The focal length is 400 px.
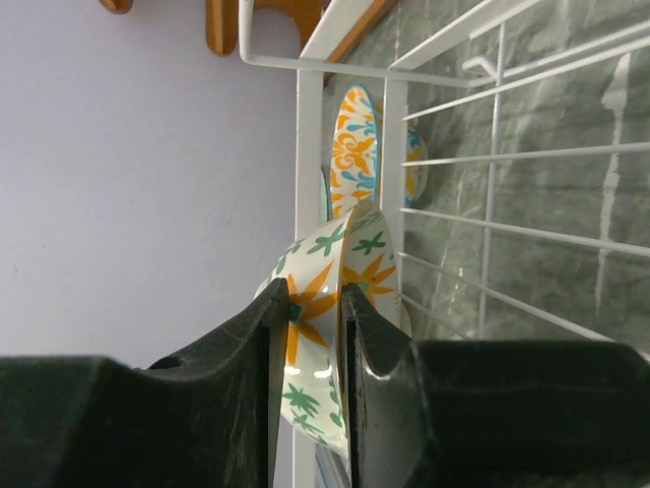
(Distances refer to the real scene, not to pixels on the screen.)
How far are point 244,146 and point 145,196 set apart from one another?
0.550 ft

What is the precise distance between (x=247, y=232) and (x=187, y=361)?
0.587m

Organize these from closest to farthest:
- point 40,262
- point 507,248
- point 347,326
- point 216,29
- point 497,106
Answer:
point 347,326
point 497,106
point 507,248
point 216,29
point 40,262

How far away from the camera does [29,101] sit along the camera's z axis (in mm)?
549

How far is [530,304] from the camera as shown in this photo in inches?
7.87

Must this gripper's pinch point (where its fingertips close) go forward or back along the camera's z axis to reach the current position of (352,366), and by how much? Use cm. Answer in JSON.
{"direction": "back", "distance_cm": 4.7}

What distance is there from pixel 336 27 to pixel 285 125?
0.477m

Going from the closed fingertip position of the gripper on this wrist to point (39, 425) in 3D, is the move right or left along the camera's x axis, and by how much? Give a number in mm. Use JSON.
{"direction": "left", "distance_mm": 19}

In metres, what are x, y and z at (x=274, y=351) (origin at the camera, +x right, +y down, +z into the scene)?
(-0.016, 0.030, 0.108)

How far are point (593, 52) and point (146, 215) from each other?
1.952ft

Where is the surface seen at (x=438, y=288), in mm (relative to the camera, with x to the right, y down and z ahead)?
(76, 34, 289)

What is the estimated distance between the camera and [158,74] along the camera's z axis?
58.3cm

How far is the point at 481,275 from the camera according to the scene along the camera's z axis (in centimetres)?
23.8

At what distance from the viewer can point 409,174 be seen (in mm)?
276

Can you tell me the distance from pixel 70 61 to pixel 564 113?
634mm

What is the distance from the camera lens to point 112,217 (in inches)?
23.52

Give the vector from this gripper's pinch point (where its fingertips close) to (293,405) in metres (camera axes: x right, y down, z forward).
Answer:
(-0.012, 0.046, 0.003)

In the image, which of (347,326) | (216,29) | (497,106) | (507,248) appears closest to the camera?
(347,326)

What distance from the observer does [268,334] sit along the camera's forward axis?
0.318 ft

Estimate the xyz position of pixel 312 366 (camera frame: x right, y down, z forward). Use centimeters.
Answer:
(-0.7, 4.4, 14.1)

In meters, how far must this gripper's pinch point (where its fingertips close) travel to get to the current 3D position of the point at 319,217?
0.089

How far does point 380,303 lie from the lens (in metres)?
0.215

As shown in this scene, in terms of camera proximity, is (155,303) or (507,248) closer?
(507,248)

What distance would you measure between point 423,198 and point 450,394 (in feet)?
0.933

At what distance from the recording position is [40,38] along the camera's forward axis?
0.541 m

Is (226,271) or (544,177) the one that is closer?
(544,177)
